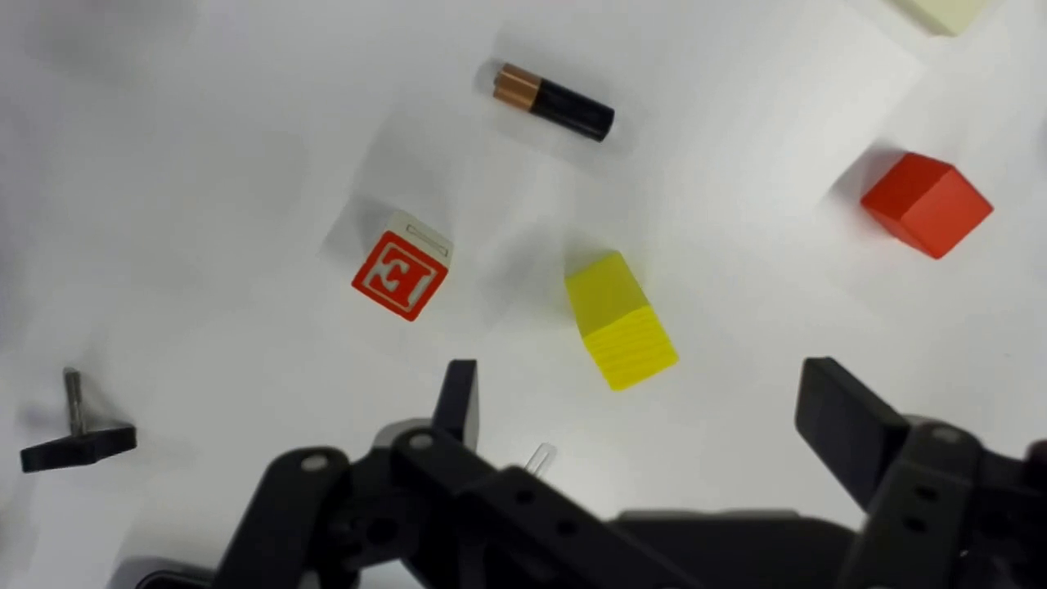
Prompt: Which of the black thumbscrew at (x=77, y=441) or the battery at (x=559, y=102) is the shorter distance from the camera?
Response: battery

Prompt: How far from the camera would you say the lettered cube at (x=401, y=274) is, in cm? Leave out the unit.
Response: 23.2

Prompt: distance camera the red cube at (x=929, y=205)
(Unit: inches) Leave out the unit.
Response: 9.3

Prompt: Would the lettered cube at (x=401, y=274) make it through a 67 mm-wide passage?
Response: yes

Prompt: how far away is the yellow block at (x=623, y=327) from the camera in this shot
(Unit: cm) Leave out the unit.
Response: 21.2

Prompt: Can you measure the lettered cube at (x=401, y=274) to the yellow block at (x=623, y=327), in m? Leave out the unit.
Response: 0.087

